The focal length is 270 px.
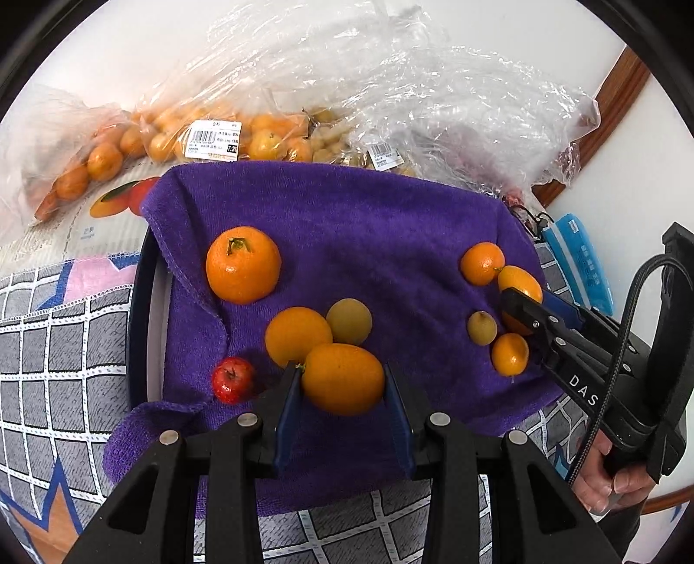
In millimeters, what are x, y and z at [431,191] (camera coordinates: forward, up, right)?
(215, 99, 80)

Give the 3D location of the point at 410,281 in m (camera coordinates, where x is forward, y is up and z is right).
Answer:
(0.189, 0.015, 0.049)

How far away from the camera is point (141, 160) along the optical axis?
185 millimetres

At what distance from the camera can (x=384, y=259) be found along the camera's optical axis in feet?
0.63

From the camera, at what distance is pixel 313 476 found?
0.337ft

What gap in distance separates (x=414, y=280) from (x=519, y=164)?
0.20 m

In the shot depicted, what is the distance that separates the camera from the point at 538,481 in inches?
1.82

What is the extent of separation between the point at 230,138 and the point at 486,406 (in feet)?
0.95

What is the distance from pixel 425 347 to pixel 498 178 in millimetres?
226

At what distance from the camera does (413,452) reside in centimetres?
6.7

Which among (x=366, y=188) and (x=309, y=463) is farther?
(x=366, y=188)

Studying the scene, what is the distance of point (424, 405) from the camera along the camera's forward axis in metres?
0.09

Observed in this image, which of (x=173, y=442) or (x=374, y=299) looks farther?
(x=374, y=299)

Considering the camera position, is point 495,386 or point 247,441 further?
point 495,386

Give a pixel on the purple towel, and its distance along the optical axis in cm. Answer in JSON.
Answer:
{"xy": [347, 226], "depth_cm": 19.9}

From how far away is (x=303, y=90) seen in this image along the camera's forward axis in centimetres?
18.8

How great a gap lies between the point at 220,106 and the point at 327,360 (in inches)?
9.19

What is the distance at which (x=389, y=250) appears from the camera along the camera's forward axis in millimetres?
200
